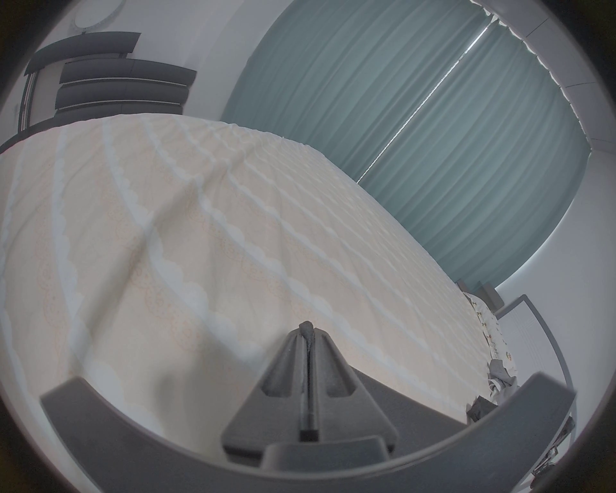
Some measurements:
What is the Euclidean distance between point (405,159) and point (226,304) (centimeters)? ~144.5 centimeters
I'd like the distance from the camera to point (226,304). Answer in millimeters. ~112 millimeters
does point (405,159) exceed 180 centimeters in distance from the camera no
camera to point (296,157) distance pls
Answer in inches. ~21.8 inches
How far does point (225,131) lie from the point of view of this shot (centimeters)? ~34.5 centimeters
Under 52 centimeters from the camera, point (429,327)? yes
